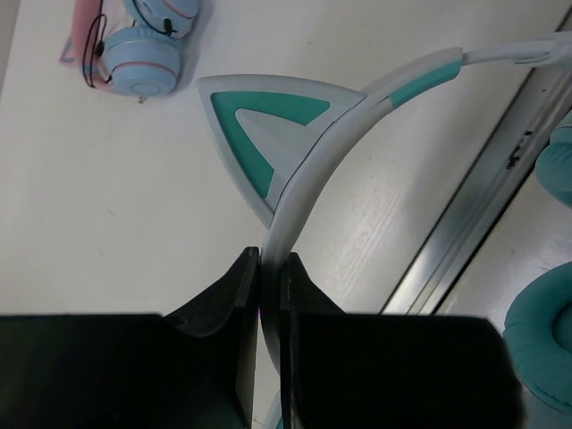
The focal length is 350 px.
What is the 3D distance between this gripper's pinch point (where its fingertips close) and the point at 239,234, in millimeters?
268

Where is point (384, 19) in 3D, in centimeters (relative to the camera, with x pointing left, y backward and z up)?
(-9.3, -32.7, 18.7)

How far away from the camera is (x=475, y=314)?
12.26 inches

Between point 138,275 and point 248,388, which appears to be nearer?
point 248,388

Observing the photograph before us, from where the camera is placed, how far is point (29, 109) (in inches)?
21.89

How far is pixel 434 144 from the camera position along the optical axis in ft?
1.048

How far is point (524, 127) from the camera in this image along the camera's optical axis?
0.291m

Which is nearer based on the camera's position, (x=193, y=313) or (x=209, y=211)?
(x=193, y=313)

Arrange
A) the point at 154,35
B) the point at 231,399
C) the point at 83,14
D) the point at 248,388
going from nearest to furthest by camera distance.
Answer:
the point at 231,399 → the point at 248,388 → the point at 154,35 → the point at 83,14

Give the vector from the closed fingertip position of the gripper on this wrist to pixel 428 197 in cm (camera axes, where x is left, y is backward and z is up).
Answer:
(-13.8, -17.6, 3.6)

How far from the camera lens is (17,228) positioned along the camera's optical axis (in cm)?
59.7

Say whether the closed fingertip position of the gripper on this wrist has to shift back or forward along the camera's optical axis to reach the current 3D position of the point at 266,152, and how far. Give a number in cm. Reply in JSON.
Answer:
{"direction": "back", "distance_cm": 3.0}

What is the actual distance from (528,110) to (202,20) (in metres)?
0.354

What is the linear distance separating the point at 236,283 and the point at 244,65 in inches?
13.64

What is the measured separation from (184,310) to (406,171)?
0.952 ft

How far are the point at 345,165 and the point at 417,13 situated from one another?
151mm

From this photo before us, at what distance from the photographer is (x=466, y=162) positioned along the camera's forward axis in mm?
310

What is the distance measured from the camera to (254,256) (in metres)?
0.136

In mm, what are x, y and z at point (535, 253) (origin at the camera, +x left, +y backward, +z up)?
(-207, -288, -30)

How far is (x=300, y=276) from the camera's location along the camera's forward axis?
11.1 centimetres

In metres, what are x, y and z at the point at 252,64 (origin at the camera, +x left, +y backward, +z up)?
(0.037, -0.388, 0.170)

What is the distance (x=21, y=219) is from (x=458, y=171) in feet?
2.188

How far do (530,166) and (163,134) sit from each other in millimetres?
400

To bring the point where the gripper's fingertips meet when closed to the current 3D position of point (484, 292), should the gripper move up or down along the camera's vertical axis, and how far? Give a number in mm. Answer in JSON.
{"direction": "down", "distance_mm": 49}

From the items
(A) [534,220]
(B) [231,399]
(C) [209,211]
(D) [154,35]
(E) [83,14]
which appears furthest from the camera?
(E) [83,14]

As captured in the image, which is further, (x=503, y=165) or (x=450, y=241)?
(x=450, y=241)

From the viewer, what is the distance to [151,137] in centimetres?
45.6
